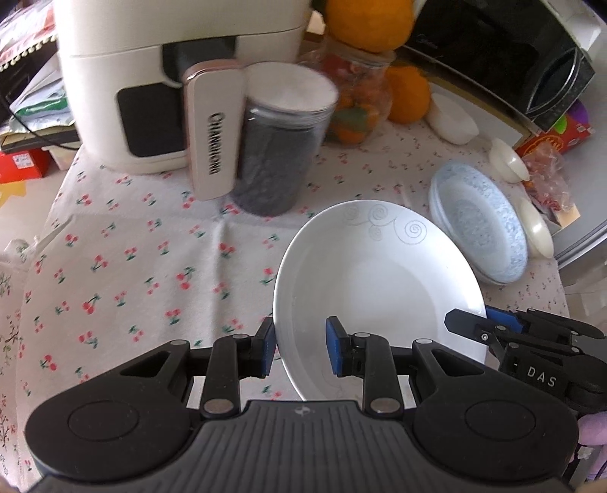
How far into the scene is the white plate at (379, 300), counting from the camera, in cm? ~19.8 centimeters
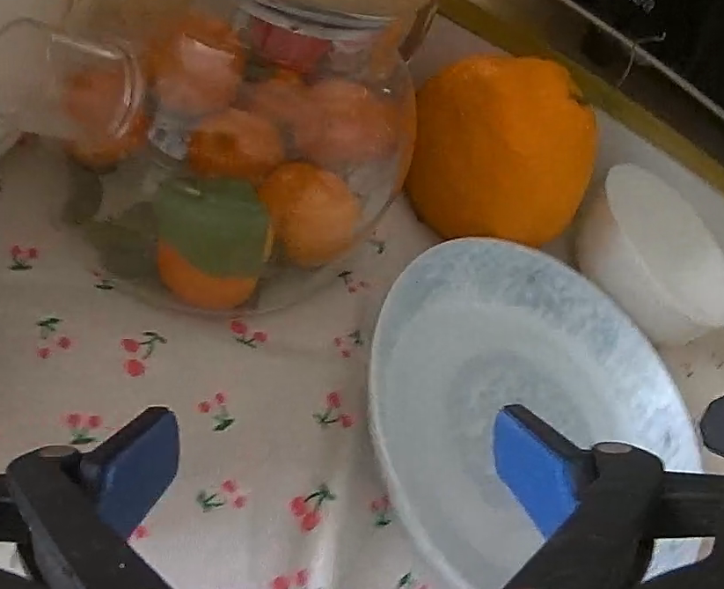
How far into the scene is the spot at (682, 33), counting from the camera, in cm? ~27.5 centimeters
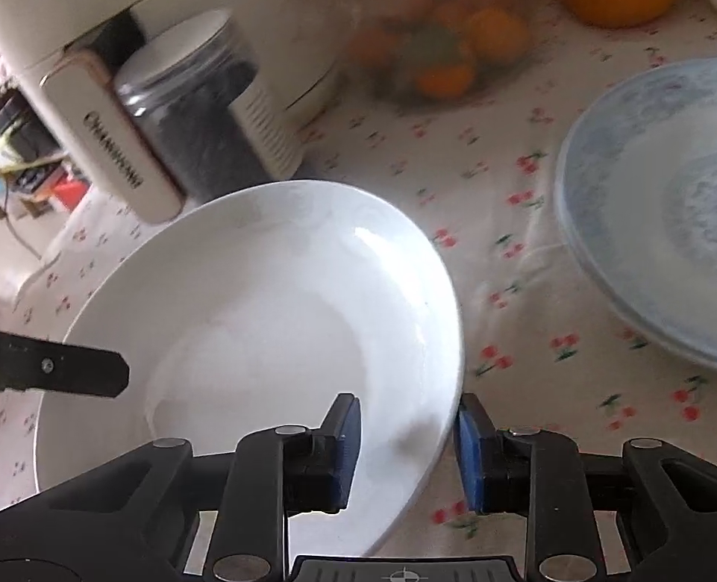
How far into the scene is the spot at (595, 383), counting from the camera, in cm? ~20.0 centimeters
